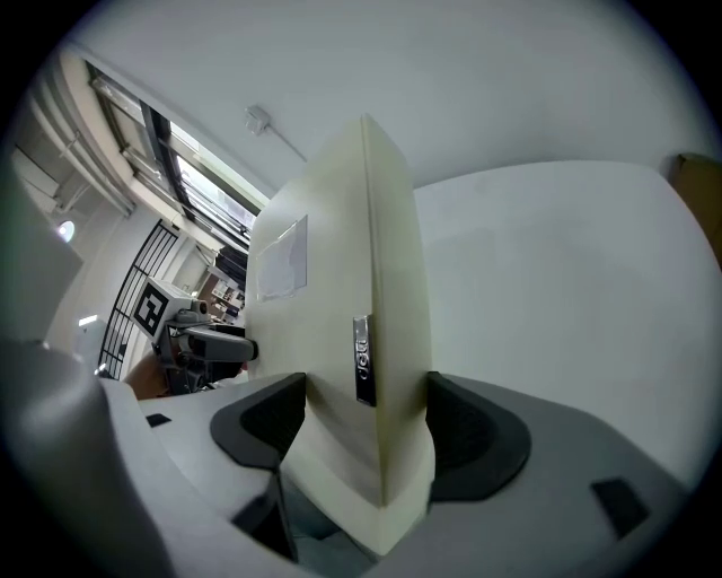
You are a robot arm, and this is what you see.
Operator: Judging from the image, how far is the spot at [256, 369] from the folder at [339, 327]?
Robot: The spot at [256, 369] and the folder at [339, 327] are 122 mm apart.
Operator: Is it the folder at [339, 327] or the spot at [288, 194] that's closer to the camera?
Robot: Between the folder at [339, 327] and the spot at [288, 194], the one closer to the camera is the folder at [339, 327].
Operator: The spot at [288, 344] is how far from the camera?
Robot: Along the camera's viewing axis, the spot at [288, 344] is 128 mm out.
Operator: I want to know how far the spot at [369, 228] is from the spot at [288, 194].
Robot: A straight line from the spot at [369, 228] to the spot at [288, 194] would be 113 mm long.
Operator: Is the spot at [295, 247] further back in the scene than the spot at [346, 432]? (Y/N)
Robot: Y
